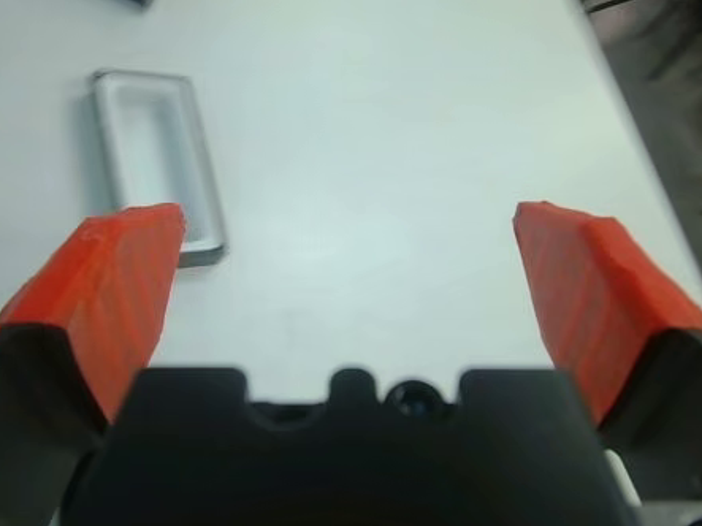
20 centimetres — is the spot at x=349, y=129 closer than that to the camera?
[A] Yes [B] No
B

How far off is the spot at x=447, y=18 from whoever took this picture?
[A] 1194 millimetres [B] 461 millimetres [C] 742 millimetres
B

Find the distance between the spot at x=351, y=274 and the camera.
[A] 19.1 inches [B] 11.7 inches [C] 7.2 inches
B

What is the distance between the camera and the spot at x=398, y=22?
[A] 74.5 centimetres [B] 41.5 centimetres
B

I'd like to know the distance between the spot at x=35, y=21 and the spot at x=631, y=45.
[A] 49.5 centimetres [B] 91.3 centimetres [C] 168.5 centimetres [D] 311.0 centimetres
D

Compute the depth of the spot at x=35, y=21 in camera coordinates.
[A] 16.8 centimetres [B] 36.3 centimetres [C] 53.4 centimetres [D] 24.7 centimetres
D

